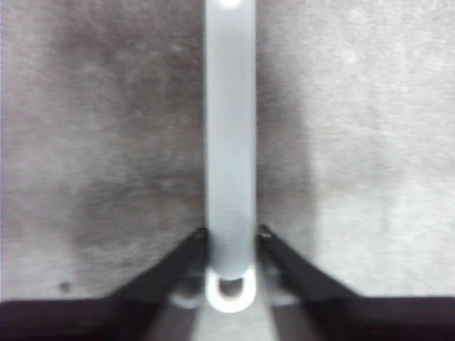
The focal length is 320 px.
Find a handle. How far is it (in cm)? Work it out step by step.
Pixel: (230, 141)
Opposite edges: (205, 156), (255, 156)
Size in the image = 255 - 205 = 50 px
Actual size ≈ 1.9 cm
Depth = focal length × actual size / size in the image = 320 × 1.9 / 50 = 12.2 cm
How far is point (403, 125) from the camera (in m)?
0.161
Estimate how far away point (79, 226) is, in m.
0.123
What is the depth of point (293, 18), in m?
0.152
